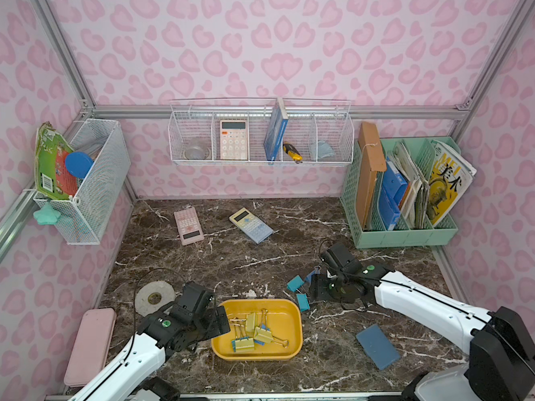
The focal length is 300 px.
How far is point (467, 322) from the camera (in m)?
0.460
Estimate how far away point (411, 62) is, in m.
0.880
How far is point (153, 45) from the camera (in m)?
0.845
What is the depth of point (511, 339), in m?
0.436
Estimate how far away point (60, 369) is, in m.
0.825
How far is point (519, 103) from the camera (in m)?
0.808
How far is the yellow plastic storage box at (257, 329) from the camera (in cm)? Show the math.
Edges: (257, 298), (257, 360)
True size ≈ 17.3 cm
Size in the image = 360 - 298 = 62 px
Depth = focal length * true size / size in the image = 300 * 17.3 / 62 = 83.7 cm
